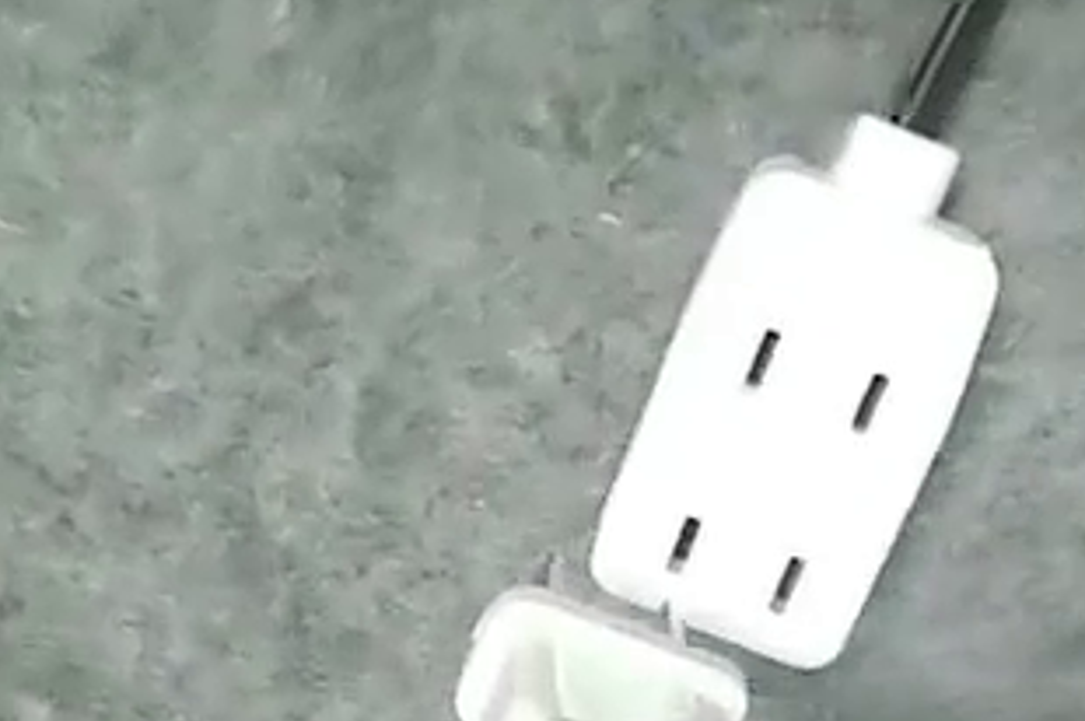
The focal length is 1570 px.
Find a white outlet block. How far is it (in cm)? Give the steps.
Location: (799, 442)
Endpoints: (678, 330), (947, 439)
Apparent span = sqrt((947 - 678)^2 + (439 - 330)^2) = 290 px
Physical span: about 3.0 cm
Depth = focal length * physical span / apparent span = 1570 * 3.0 / 290 = 16.2 cm
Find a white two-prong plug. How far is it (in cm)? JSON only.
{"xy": [589, 687], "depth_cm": 14.3}
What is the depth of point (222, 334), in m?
0.18
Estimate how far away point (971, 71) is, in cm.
16.6
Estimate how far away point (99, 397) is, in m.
0.19
